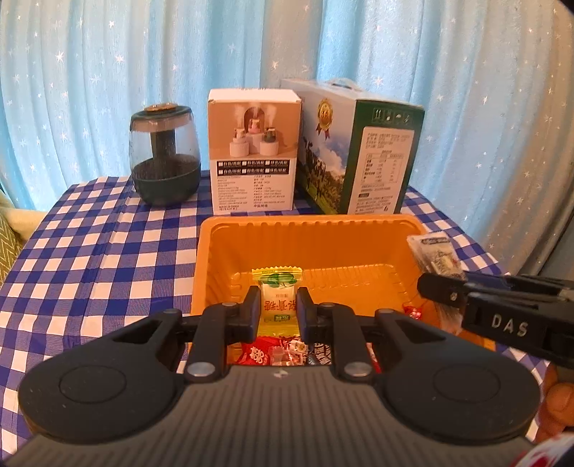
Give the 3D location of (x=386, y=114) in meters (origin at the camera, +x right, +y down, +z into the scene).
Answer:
(0.139, -0.147, 0.309)

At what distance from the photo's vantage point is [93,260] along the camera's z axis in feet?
1.032

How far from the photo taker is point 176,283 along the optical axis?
0.304 metres

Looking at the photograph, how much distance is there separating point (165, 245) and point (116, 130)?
0.528 meters

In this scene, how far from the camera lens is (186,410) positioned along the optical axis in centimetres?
4.4

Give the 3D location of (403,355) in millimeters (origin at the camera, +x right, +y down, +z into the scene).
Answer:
(34, 35, 62)

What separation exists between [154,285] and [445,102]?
2.629 feet

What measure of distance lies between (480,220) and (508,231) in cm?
23.2

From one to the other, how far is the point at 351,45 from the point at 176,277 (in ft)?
2.082

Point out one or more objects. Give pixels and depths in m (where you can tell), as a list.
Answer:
- white product box (255, 151): 0.386 m
- tall green carton (359, 151): 0.330 m
- orange tray (305, 230): 0.309 m
- dark glass humidifier (165, 155)
- blue checked tablecloth (90, 252): 0.327 m

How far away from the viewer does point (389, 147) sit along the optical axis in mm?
341

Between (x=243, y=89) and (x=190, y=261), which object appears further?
(x=243, y=89)

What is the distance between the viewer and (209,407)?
0.152 feet

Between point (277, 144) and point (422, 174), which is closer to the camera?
point (277, 144)

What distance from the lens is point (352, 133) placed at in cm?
31.2

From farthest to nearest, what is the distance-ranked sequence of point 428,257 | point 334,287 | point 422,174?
point 422,174 > point 334,287 > point 428,257

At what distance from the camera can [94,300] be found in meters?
0.263

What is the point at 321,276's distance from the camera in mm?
327
